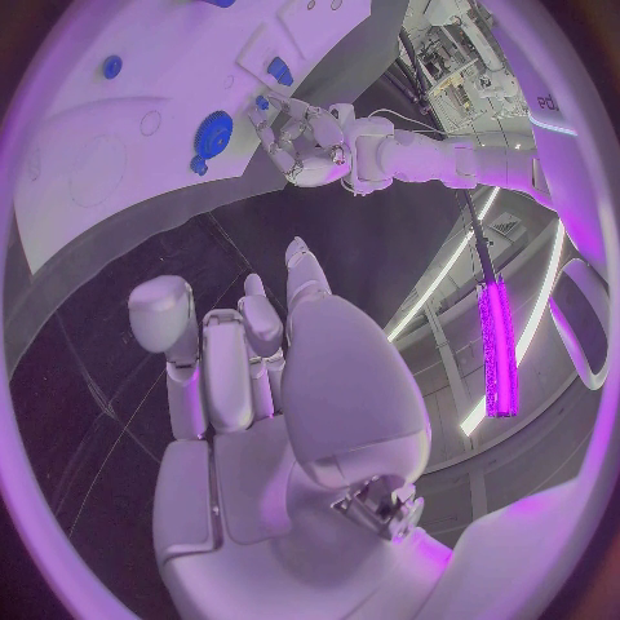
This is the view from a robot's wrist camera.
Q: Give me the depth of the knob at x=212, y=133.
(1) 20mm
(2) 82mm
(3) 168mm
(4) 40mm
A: (3) 168mm
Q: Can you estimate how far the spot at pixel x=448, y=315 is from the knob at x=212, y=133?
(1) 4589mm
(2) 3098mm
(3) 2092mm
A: (2) 3098mm
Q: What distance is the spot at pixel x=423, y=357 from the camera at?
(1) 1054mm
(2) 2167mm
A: (2) 2167mm
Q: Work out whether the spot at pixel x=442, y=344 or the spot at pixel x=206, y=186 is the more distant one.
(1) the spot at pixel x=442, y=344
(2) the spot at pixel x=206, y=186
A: (1) the spot at pixel x=442, y=344
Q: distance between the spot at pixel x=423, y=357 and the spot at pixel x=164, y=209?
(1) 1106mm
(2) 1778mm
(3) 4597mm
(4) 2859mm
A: (4) 2859mm
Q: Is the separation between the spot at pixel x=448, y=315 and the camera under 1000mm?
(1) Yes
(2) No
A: (2) No
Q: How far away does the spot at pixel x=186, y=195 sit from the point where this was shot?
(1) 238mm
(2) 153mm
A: (1) 238mm
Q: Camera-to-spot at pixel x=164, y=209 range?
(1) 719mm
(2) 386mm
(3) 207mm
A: (3) 207mm
